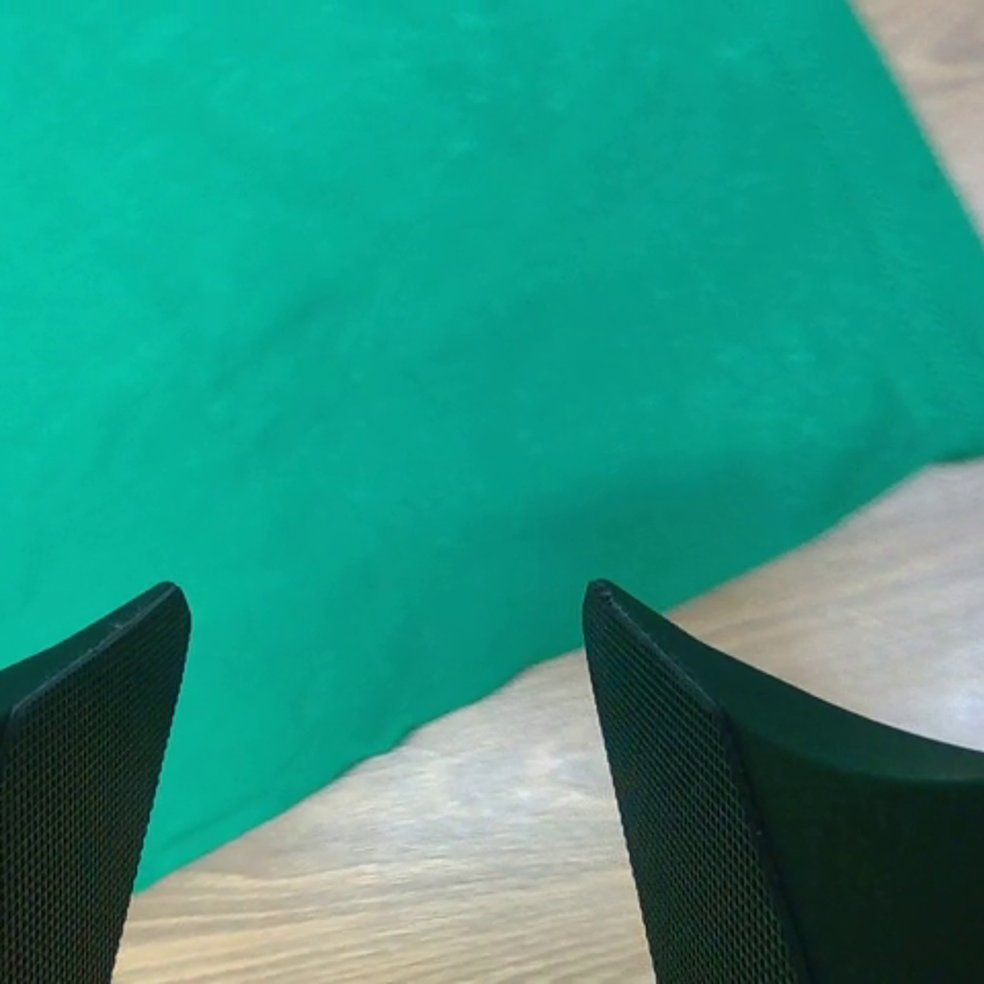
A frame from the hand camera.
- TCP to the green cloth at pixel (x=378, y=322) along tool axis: 11.5 centimetres
